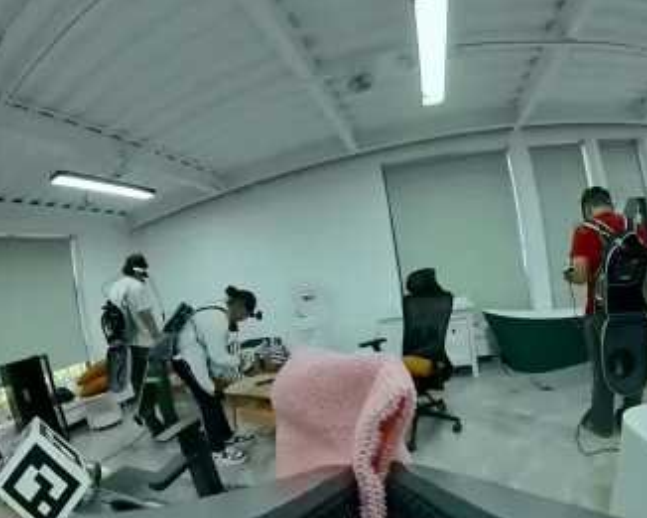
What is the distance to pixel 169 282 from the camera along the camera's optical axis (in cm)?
434.1

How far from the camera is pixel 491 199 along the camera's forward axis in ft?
10.565

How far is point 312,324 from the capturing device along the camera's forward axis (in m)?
3.417

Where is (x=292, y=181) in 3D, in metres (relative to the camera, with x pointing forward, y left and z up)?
(3.856, 0.397, 0.982)

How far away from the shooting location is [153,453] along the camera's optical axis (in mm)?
2133

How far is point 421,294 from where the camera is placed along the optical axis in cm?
219.2

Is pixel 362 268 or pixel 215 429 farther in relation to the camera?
pixel 362 268

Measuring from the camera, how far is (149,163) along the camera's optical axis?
9.734 ft

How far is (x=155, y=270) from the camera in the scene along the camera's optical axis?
174.79 inches

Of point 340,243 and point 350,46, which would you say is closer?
point 350,46

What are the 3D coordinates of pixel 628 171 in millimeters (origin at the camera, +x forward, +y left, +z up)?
(2587, -3688, 1305)

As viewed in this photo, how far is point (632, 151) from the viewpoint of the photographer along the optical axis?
8.409ft

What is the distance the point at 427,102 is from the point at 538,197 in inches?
71.80

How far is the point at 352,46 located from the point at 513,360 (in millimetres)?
3115

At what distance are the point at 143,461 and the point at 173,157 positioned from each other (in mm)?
3001

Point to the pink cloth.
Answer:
[344, 399]

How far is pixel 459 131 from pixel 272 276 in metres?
2.806

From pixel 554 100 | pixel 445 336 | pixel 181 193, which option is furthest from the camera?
pixel 181 193
